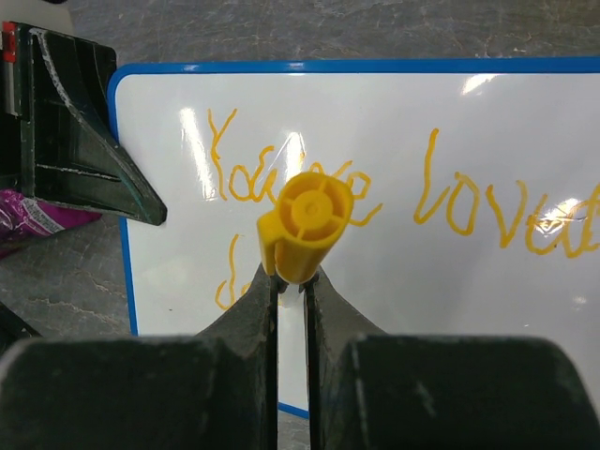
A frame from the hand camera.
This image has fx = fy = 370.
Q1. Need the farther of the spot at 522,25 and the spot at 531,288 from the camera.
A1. the spot at 522,25

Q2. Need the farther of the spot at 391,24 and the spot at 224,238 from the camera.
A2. the spot at 391,24

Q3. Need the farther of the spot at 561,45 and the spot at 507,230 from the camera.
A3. the spot at 561,45

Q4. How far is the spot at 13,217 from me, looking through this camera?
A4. approximately 13.1 inches

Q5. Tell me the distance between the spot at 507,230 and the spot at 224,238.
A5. approximately 5.9 inches

